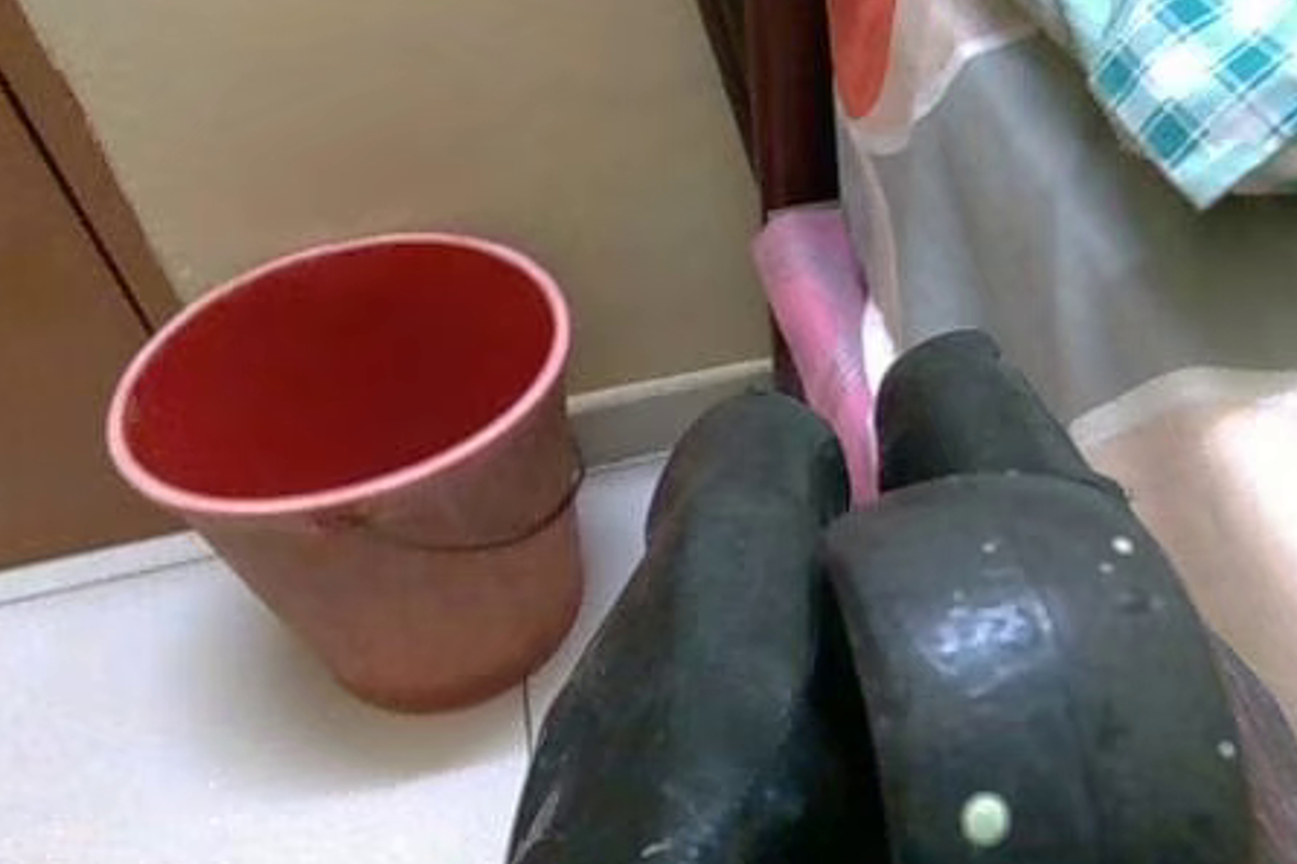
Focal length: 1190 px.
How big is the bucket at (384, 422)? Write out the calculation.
Real size ~ 35.0 cm
Opposite edges: (237, 283), (577, 605)
Apparent size = sqrt((577 - 237)**2 + (605 - 283)**2) = 468 px
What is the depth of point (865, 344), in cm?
68.9
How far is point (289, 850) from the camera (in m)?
0.843
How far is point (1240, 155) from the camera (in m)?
0.313
